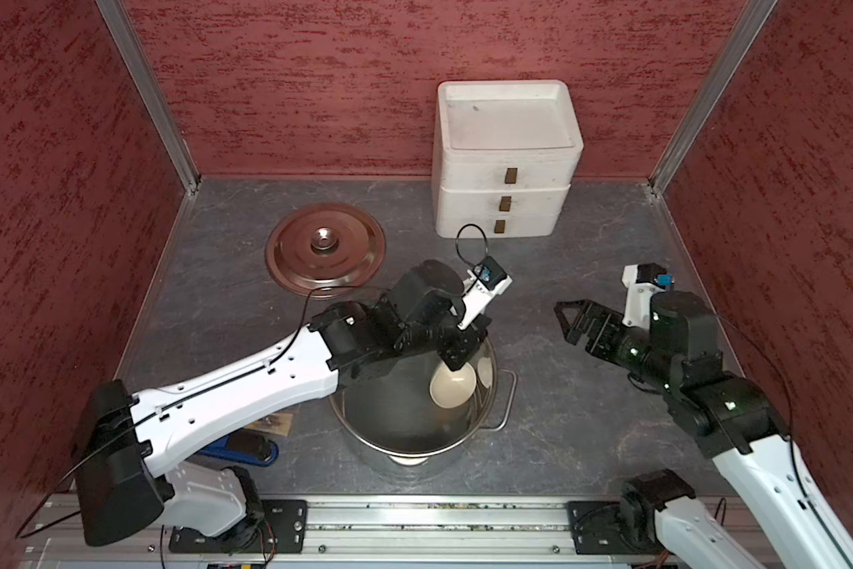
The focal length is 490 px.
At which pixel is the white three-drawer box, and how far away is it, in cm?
(507, 155), 93.5 cm
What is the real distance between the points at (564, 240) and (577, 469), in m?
0.486
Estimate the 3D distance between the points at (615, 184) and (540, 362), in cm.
54.1
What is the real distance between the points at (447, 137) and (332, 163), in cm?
38.8
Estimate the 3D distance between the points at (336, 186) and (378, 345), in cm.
75.9
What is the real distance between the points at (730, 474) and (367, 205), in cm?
86.1
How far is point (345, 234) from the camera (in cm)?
109.6
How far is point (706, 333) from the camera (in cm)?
53.6
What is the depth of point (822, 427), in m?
0.793
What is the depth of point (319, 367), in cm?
48.0
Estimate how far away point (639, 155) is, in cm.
122.3
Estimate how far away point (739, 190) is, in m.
0.985
